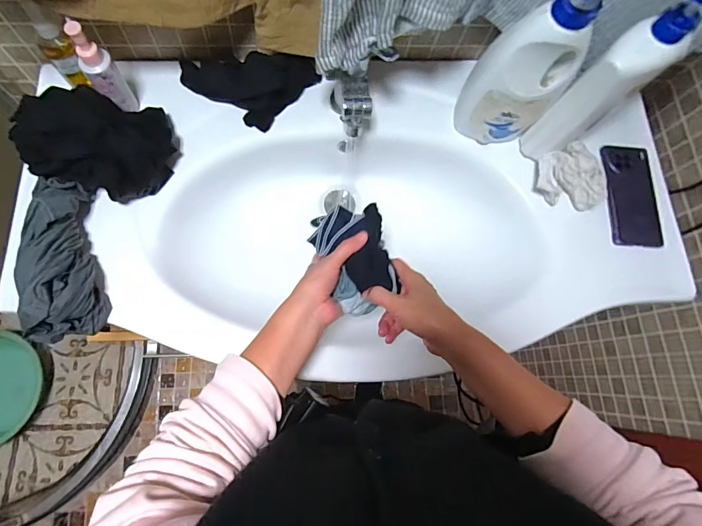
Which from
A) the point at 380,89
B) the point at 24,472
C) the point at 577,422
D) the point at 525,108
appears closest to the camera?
the point at 577,422

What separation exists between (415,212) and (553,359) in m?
0.755

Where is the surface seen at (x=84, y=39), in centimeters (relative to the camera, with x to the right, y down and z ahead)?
(-34.1, -28.7, 48.8)

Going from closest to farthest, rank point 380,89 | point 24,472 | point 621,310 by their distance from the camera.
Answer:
point 380,89, point 621,310, point 24,472

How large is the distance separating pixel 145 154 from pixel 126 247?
0.477ft

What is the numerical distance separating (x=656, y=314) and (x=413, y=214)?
0.554 metres

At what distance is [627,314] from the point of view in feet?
3.097

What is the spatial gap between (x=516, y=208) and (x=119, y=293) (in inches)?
24.03

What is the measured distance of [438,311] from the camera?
0.436m

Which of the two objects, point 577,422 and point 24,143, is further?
point 24,143

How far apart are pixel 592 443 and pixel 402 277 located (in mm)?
230

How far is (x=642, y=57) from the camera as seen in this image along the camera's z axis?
49.7 centimetres

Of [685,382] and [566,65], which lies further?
[685,382]

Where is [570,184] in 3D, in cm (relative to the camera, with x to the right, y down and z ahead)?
(32.9, -12.0, 65.1)

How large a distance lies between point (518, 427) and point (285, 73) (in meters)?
0.570

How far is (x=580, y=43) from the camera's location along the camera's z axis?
0.496 m

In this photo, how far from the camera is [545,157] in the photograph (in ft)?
2.135

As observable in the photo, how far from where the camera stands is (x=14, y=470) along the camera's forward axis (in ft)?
3.945

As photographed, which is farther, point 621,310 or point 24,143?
point 621,310

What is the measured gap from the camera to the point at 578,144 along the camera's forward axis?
0.646 m

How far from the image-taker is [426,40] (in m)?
0.674

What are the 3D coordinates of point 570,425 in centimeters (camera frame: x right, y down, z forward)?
(18.7, 14.1, 37.1)

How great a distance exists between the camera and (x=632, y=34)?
1.642ft
